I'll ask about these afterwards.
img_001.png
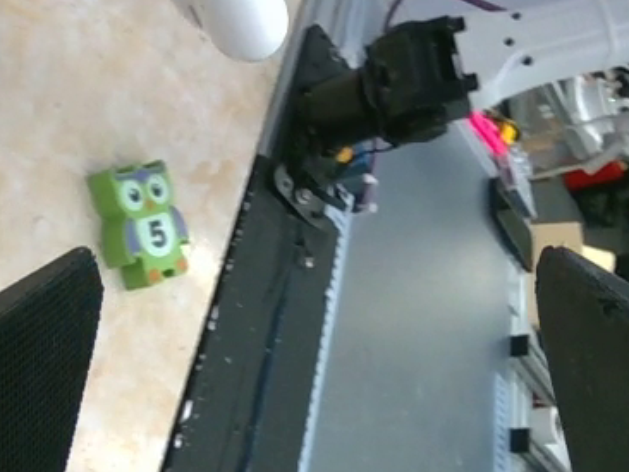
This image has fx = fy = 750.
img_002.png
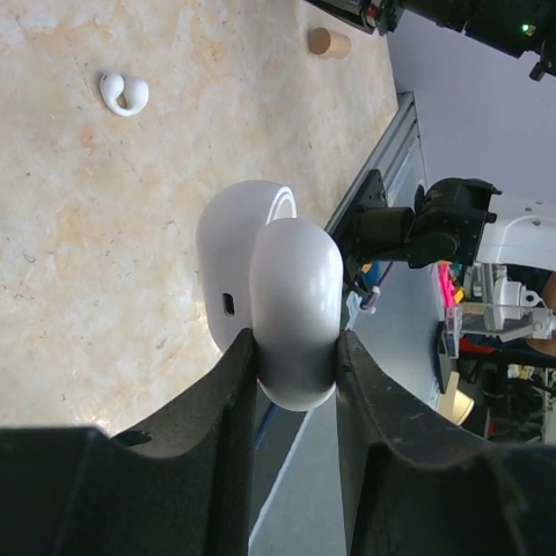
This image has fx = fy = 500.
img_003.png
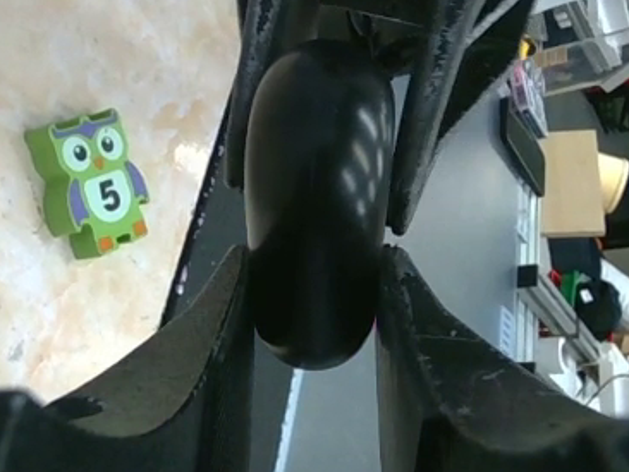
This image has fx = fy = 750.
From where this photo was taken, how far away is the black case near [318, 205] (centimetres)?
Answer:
11 centimetres.
